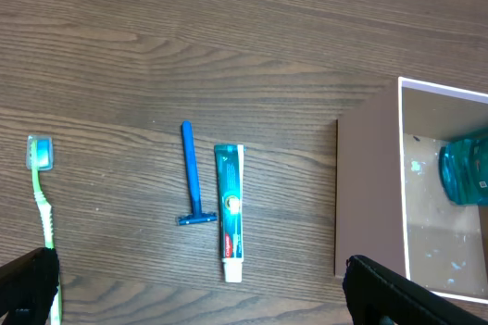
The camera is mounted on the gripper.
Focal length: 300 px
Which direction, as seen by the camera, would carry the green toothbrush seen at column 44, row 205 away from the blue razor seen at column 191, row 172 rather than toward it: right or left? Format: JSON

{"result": "left"}

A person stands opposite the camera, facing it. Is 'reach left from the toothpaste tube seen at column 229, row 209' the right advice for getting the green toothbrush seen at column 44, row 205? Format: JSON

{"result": "no"}

